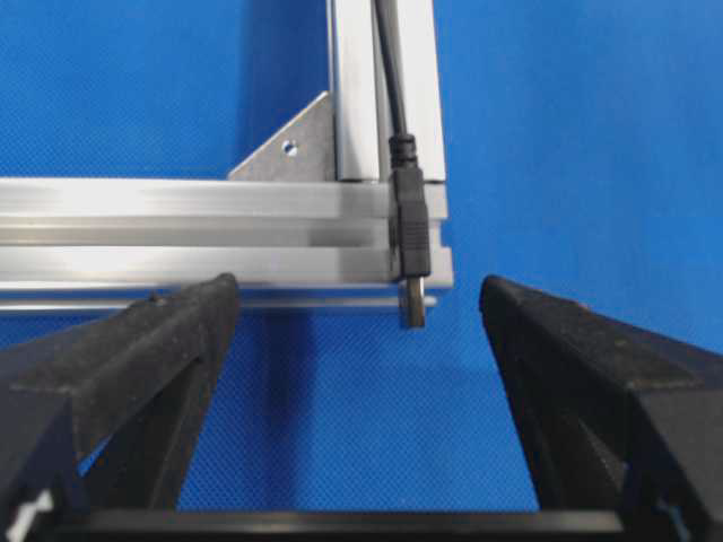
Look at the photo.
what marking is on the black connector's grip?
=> Small raised ridges across it
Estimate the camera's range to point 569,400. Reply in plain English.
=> 10.4cm, roughly.
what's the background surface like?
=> It's a plain blue surface with a fine texture.
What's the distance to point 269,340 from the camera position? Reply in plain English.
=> Roughly 20.5cm.
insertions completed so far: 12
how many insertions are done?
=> 12 insertions
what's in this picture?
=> A black cable with a flat metal-tipped plug lies across a silver metal frame on a blue surface, with two dark gripper fingers in the foreground.
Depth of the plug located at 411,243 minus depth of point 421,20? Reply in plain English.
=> Looks like -4.0cm.
